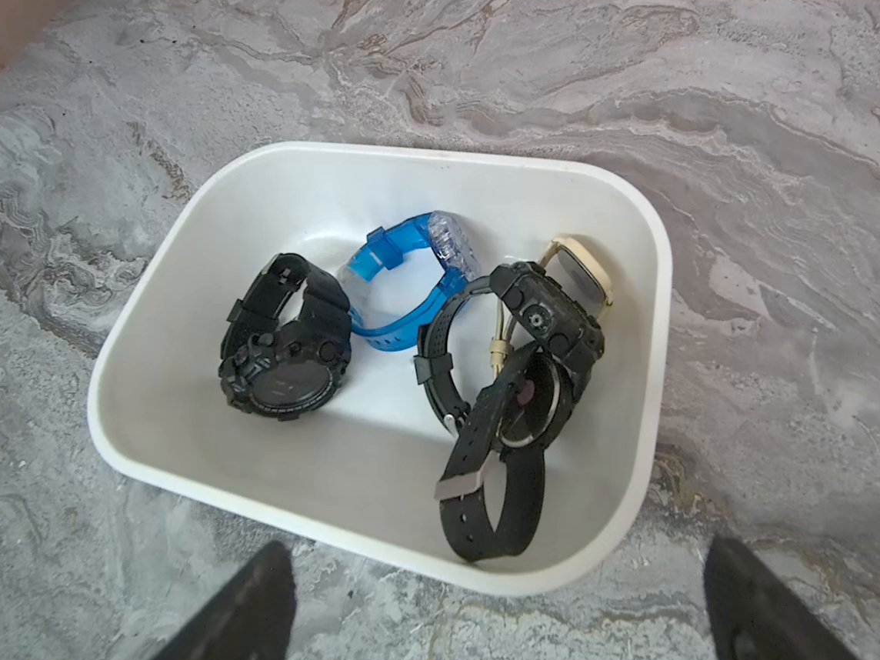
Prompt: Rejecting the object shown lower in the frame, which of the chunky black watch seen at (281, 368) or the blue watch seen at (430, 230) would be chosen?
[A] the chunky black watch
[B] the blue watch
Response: B

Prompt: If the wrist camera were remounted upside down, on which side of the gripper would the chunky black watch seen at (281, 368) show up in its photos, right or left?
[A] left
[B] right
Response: B

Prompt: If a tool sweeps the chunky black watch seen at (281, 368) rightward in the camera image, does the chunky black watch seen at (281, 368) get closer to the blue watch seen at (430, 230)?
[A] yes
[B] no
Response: A

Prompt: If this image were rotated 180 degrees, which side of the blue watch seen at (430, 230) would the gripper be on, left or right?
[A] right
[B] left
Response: B

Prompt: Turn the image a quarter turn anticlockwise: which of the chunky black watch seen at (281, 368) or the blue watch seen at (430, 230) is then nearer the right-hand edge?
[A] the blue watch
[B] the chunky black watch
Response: B

